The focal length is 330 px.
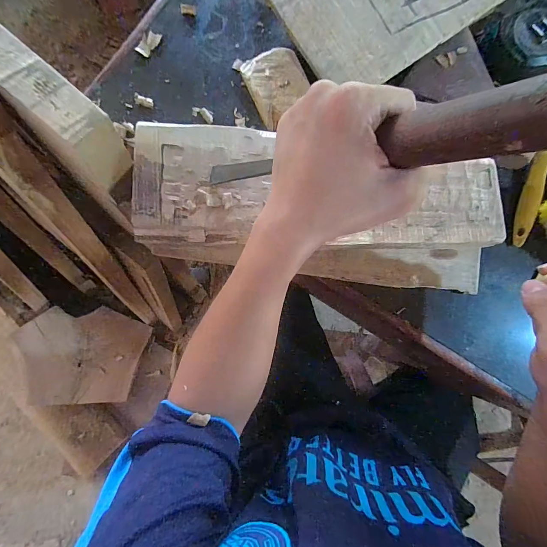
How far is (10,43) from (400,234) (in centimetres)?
36.6

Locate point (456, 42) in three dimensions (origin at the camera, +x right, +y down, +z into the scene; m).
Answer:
(0.199, -0.250, 0.361)

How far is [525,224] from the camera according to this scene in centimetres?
35.8

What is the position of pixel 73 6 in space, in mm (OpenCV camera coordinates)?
(-676, -904, 1181)

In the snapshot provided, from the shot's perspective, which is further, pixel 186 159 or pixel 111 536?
pixel 186 159

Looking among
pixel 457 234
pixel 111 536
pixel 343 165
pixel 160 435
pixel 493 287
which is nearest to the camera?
pixel 343 165

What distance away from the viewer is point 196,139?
0.335 metres

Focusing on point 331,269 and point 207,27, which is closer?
point 331,269

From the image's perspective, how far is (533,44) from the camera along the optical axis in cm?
34.1

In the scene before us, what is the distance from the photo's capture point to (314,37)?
353 mm

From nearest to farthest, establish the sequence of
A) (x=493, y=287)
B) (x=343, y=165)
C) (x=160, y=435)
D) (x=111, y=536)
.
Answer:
(x=343, y=165)
(x=111, y=536)
(x=160, y=435)
(x=493, y=287)

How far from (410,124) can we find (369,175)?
1.24 inches

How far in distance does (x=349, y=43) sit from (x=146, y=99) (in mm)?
226

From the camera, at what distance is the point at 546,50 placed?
342mm

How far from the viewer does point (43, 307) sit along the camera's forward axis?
0.950 m

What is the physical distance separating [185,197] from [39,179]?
18.6 centimetres

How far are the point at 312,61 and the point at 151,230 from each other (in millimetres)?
242

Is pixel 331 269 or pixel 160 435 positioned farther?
pixel 331 269

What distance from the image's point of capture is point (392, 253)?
0.352 m

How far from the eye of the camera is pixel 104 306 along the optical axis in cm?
95.7

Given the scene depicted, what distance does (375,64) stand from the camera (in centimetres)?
35.0

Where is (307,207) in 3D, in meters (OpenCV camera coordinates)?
(0.021, -0.039, 0.199)

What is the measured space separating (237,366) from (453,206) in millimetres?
262
